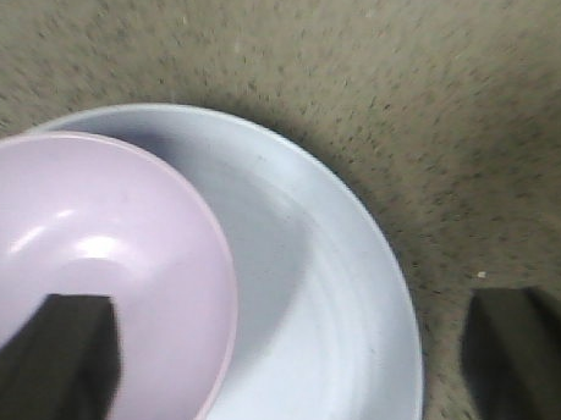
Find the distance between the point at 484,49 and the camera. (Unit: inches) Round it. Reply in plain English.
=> In this image, the depth of the point at 484,49 is roughly 13 inches.
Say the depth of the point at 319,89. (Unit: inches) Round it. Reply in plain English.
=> In camera coordinates, the point at 319,89 has a depth of 13 inches.
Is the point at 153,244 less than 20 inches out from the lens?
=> yes
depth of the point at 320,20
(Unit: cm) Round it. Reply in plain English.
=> The camera sees the point at 320,20 at a depth of 33 centimetres.
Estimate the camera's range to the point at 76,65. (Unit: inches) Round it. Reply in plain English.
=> From the lens, the point at 76,65 is about 12 inches away.
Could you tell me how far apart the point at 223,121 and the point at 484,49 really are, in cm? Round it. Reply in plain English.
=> Taking depth into account, the point at 223,121 and the point at 484,49 are 16 centimetres apart.
